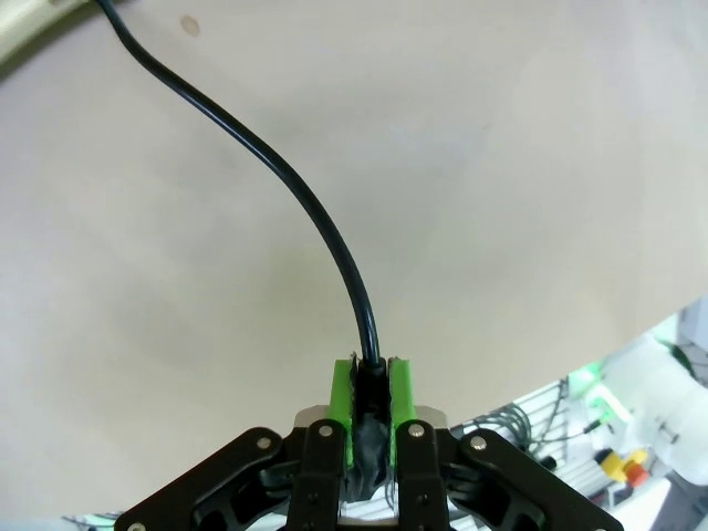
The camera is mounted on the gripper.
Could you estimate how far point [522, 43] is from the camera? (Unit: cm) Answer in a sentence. Along the camera's viewing axis, point [522, 43] is 23.2 cm out.
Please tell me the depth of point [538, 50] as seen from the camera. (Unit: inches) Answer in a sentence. From the viewpoint of this photo, point [538, 50] is 9.2 in away.
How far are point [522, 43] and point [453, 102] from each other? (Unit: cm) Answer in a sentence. The straight-line distance between point [522, 43] and point [453, 102] is 7.3 cm.
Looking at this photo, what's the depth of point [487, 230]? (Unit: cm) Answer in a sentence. Looking through the camera, point [487, 230] is about 27.4 cm away.
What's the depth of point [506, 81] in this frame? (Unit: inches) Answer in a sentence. Seen from the camera, point [506, 81] lies at a depth of 9.5 in.
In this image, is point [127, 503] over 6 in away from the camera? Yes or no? Yes.
